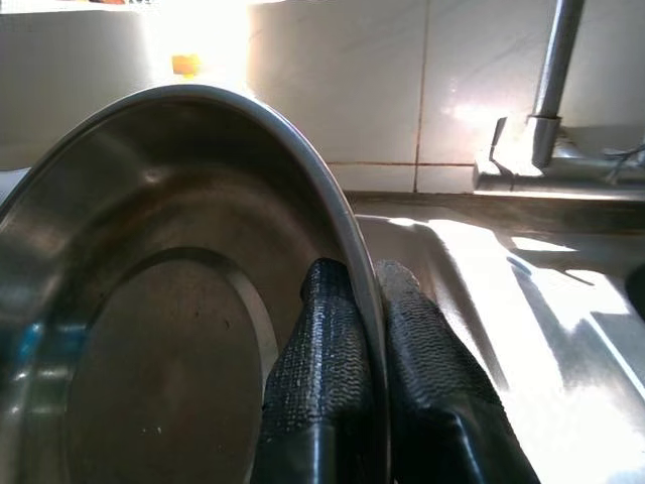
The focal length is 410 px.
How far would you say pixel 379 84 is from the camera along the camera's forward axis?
407 millimetres

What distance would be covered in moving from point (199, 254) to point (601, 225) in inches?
14.54

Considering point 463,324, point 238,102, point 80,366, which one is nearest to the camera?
point 238,102

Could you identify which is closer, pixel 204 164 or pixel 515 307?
pixel 204 164

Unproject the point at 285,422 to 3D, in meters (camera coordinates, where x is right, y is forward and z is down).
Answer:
(-0.005, 0.057, 0.026)

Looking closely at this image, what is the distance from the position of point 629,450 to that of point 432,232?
0.216m

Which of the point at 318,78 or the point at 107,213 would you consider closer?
the point at 107,213

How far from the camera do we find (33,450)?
0.157 metres

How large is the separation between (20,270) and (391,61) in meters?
0.350

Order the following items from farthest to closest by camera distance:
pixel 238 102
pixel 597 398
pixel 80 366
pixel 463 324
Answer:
1. pixel 463 324
2. pixel 597 398
3. pixel 80 366
4. pixel 238 102

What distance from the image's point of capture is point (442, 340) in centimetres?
6.6

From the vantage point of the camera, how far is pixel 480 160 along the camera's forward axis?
32.0 centimetres

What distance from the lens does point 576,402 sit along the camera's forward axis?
25.7 cm

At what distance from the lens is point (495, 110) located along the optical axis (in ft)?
1.314

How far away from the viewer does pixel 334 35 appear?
0.394m

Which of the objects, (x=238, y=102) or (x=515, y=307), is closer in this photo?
(x=238, y=102)

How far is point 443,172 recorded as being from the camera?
0.436m

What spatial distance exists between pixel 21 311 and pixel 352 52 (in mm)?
347

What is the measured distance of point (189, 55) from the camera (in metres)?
0.380

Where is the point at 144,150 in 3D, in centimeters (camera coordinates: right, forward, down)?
(-6.6, 14.9, -3.1)

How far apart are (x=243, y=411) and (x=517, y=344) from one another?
0.830 ft

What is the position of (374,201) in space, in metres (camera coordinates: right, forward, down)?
(0.053, 0.440, -0.037)

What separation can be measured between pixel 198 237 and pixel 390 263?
9.2 cm
